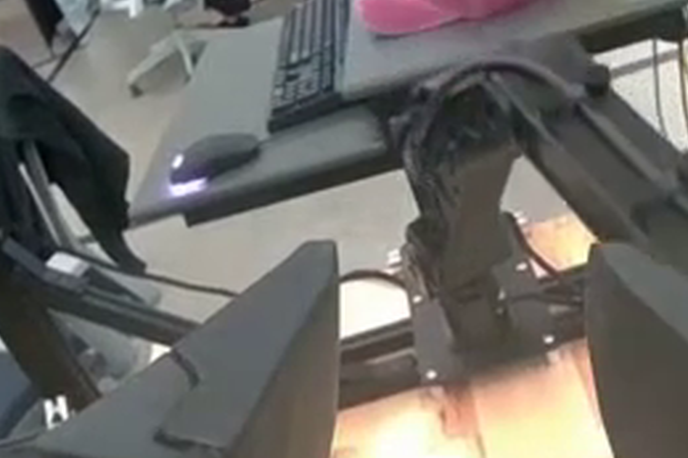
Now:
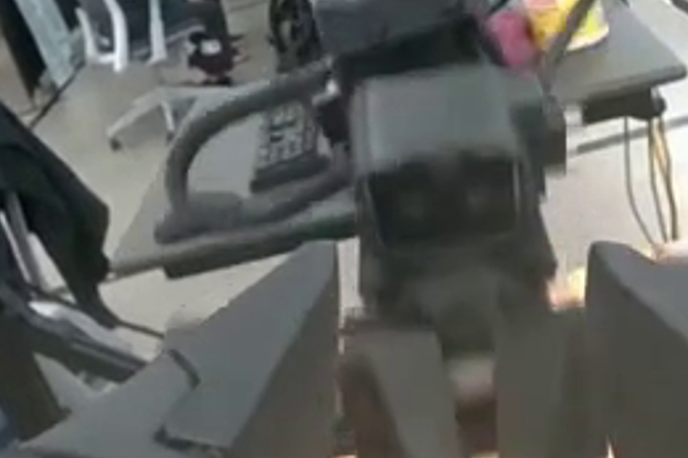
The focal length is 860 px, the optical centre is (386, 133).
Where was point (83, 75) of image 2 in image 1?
[99, 22]
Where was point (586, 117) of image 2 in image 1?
[615, 41]
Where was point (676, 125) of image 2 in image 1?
out of view
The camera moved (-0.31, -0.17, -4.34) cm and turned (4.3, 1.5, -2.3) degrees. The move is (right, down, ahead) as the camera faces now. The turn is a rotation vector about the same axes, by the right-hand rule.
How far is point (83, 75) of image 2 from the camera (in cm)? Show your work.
Same point in image 1: (99, 22)
Lens distortion: small
With the camera's turn undone = (99, 22) rotated by (-4.3, -1.5, 2.3) degrees = (79, 75)
Disparity in x = 79 − 83 = -4 px, too small to triangulate
Estimated depth ≈ 520.9 cm
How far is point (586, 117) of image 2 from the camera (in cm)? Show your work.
Same point in image 1: (615, 41)
Lens distortion: small
With the camera's turn undone = (615, 41) rotated by (-4.3, -1.5, 2.3) degrees = (592, 115)
Disparity in x = 592 − 586 = 6 px, too small to triangulate
Estimated depth ≈ 106.5 cm
